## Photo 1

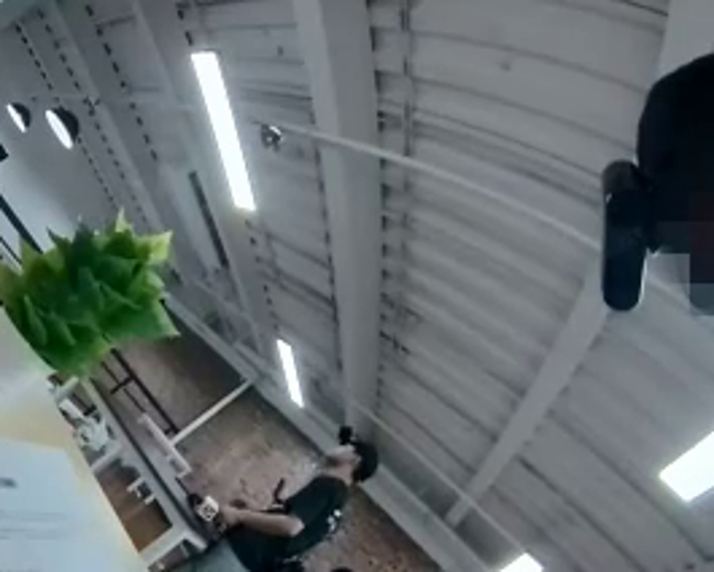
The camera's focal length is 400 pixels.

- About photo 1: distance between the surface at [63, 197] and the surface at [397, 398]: 16 ft.
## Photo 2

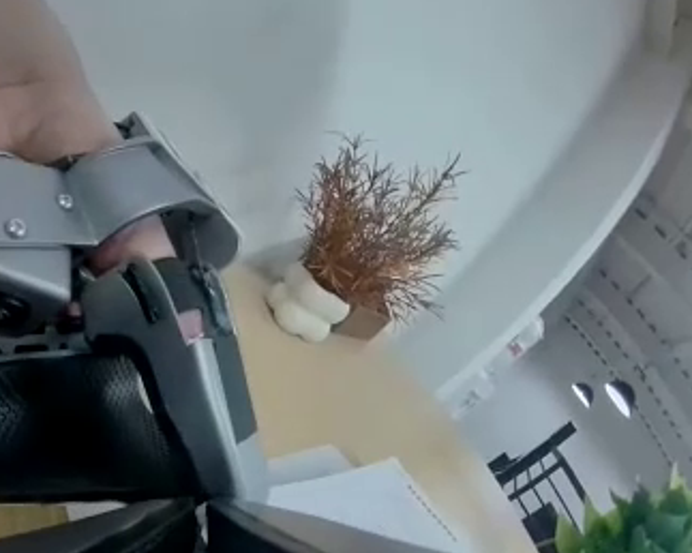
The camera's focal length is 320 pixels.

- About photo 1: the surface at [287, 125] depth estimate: 8 ft.
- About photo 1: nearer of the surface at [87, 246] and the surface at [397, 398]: The surface at [87, 246].
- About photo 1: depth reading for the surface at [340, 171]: 9 ft.
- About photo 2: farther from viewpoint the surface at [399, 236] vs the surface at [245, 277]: The surface at [245, 277].
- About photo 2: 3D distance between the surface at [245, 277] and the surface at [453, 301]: 4 ft.
